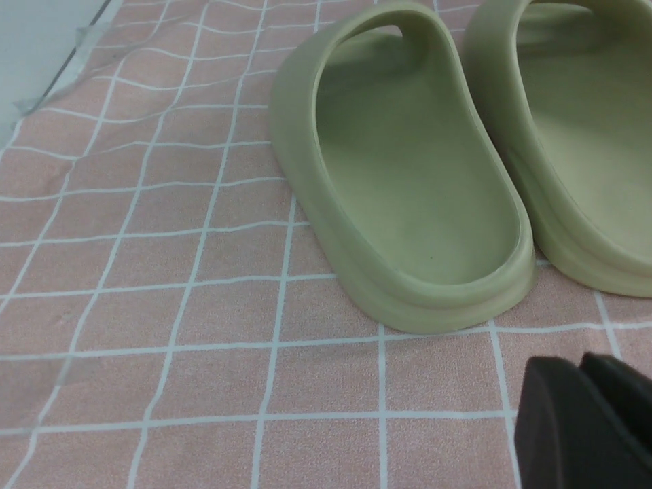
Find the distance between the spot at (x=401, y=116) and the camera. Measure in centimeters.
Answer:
36.2 centimeters.
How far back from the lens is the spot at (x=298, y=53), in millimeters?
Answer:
368 millimeters.
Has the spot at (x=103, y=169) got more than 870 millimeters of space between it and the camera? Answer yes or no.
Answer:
No.
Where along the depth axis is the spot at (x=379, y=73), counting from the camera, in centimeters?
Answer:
39.9 centimeters.
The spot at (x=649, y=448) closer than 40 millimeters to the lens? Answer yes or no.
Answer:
No.
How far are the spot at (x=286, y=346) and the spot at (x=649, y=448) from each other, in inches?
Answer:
7.8 inches.
